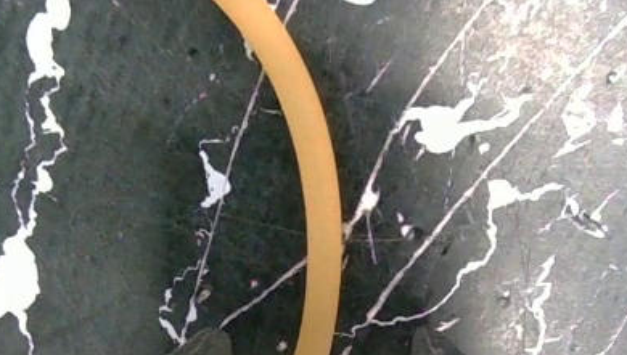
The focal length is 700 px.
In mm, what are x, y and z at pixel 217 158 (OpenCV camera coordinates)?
(-19, -3, 142)

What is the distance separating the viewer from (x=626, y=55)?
0.131 m

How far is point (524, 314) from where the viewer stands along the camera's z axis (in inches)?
5.72

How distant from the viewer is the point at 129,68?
0.454ft

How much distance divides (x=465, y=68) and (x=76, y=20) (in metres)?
0.073

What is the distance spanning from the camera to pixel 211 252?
14.7cm

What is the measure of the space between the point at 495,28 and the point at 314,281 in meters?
0.061

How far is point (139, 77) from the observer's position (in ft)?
0.455

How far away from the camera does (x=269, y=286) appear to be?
148mm

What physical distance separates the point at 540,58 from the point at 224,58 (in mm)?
60

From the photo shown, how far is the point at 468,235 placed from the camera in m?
0.142

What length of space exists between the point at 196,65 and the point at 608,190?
8.5 centimetres

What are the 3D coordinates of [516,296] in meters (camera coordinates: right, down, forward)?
(0.043, 0.025, 0.145)

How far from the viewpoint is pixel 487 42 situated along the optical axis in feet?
0.434

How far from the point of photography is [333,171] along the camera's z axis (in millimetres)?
137

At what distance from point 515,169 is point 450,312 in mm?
33

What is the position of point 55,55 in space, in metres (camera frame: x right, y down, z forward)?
(-0.049, -0.023, 0.139)
